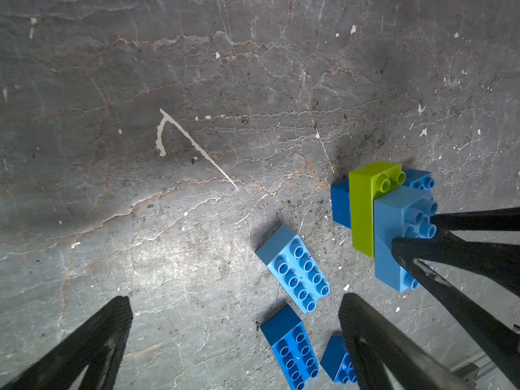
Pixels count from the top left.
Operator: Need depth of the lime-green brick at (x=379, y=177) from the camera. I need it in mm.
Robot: 152
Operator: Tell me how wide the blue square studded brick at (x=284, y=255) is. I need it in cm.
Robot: 3.0
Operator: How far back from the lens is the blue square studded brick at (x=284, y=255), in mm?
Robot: 157
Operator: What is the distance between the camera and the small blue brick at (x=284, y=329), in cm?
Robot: 17.9
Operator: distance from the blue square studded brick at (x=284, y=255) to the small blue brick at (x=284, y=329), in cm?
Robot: 6.7
